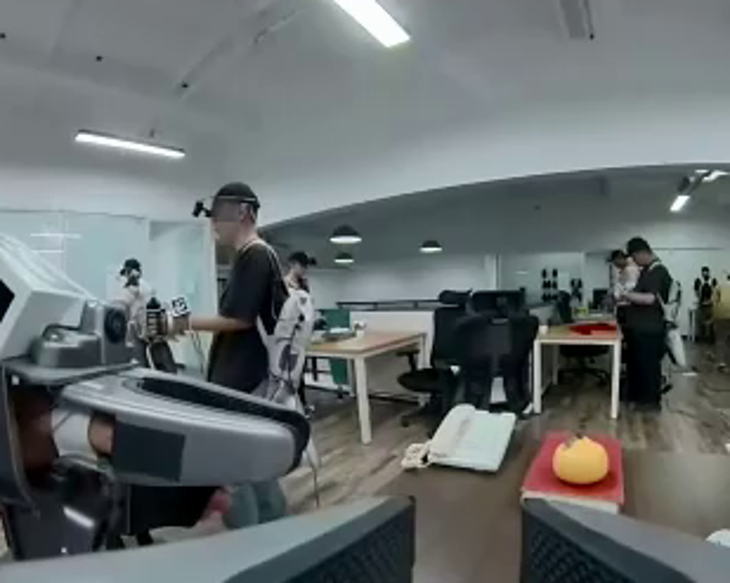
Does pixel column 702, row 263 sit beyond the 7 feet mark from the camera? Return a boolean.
true

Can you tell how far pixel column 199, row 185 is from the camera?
18.6 feet, roughly.

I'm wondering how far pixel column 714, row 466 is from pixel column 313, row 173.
Close to 14.9 feet.

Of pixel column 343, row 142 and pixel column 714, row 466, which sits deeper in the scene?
That would be pixel column 343, row 142.

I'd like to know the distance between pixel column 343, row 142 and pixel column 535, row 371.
10.6 feet or so.

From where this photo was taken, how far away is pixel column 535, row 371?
Roughly 9.3 feet from the viewpoint.

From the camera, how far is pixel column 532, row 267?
Maybe 17.5 feet.

